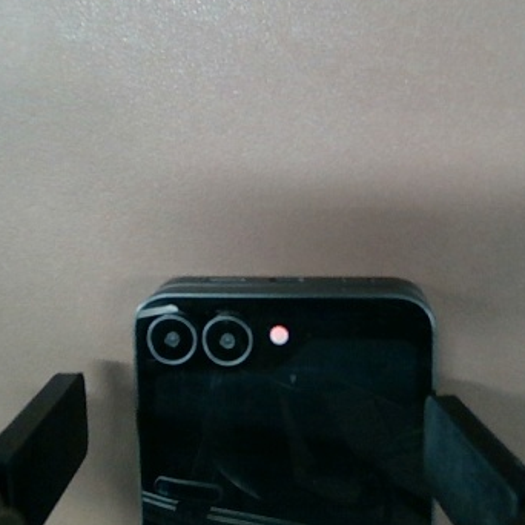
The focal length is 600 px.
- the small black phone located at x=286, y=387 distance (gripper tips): 3 cm
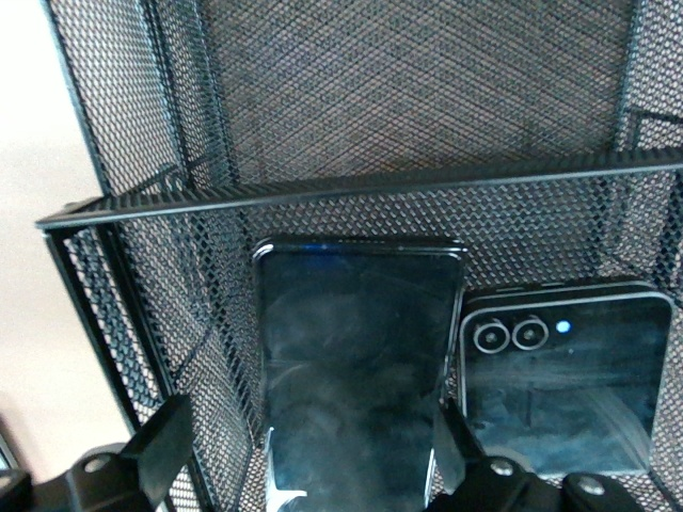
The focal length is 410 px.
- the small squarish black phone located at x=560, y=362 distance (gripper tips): 9 cm
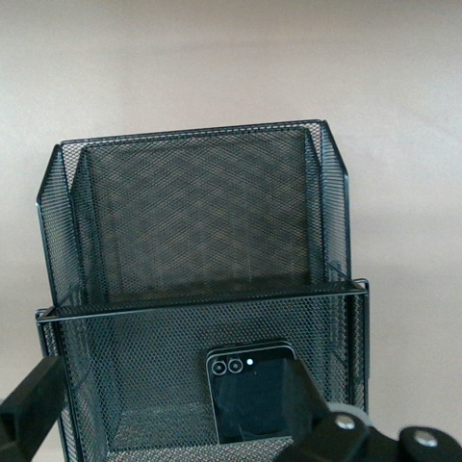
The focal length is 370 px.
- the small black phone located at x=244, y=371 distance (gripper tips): 15 cm
